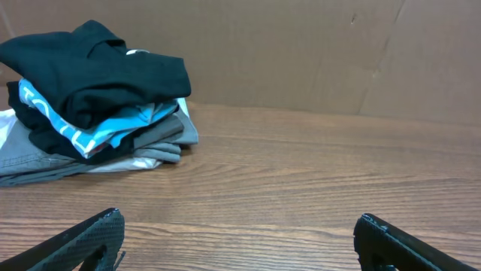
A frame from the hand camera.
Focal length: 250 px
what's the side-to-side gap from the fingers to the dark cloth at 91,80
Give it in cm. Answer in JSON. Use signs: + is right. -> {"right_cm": -17}
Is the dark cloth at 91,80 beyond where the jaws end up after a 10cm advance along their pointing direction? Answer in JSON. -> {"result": true}
